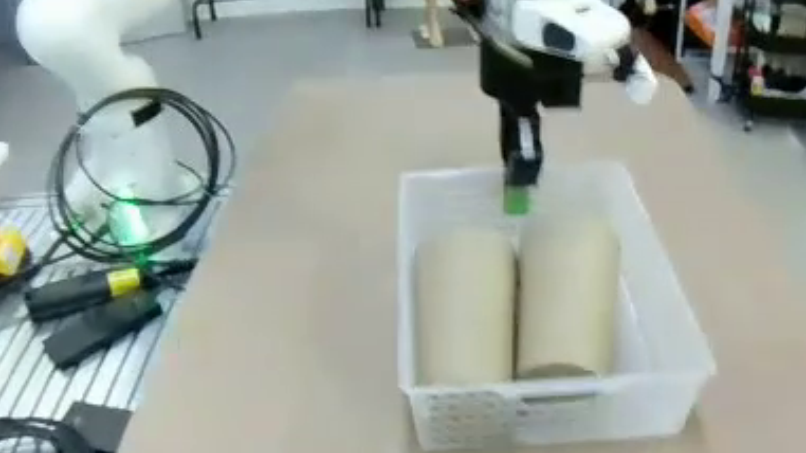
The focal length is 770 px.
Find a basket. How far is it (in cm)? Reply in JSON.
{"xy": [644, 401], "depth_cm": 51.1}
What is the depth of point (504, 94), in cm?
61.1
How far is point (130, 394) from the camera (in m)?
0.79
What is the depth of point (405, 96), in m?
1.04
